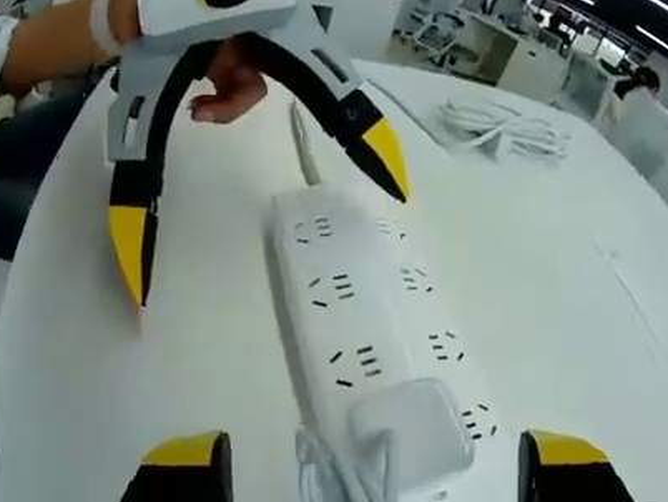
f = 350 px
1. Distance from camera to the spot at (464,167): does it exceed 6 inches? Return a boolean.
True
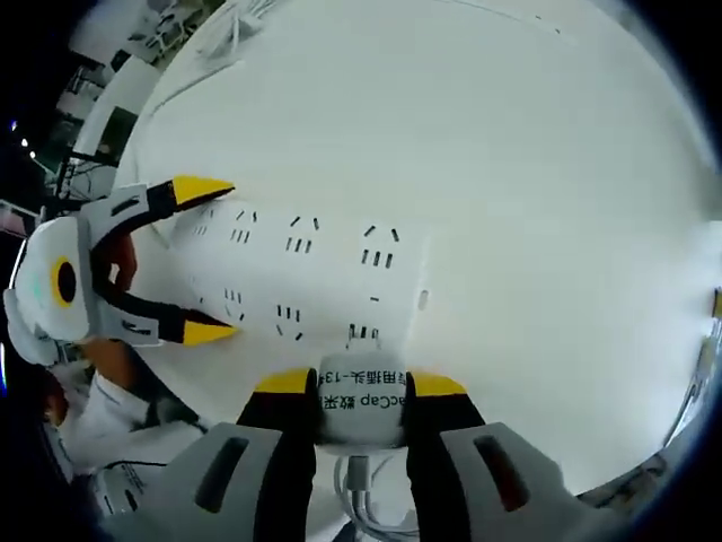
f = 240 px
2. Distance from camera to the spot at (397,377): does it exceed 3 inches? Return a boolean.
True
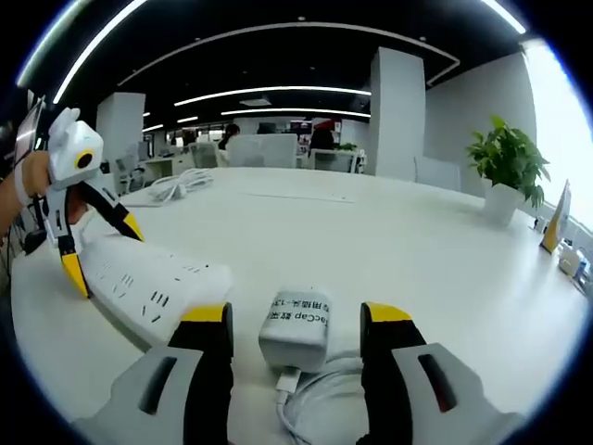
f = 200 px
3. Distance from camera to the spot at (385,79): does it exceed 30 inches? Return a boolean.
True
